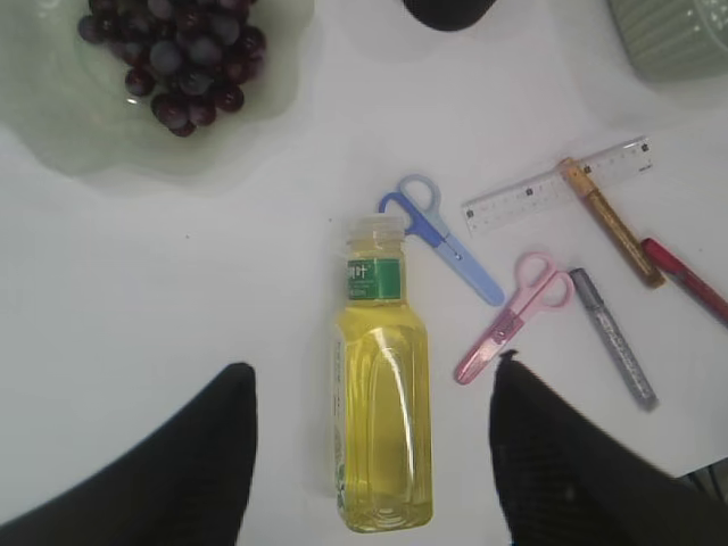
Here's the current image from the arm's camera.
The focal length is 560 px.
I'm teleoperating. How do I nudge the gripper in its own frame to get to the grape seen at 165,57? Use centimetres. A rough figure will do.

The TCP reaches the grape seen at 165,57 after a tool-frame translation of 12 cm to the left, 6 cm up and 25 cm forward.

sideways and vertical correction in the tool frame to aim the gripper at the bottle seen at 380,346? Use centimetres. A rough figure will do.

It's 1 cm to the right and 11 cm down in the gripper's frame.

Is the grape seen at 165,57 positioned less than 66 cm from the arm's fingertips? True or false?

True

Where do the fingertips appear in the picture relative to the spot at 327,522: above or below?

The fingertips appear above the spot at 327,522 in the picture.

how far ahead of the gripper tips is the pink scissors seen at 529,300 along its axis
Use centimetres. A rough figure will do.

It's 30 cm.

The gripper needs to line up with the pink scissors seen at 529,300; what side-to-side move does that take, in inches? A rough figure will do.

5 in to the right.

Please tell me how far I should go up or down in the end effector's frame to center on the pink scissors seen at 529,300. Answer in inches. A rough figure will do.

You'd move 5 in down.

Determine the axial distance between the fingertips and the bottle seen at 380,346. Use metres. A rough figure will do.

0.21 m from the fingertips.

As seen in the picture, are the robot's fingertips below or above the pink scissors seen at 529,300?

The robot's fingertips appear below the pink scissors seen at 529,300 in the picture.

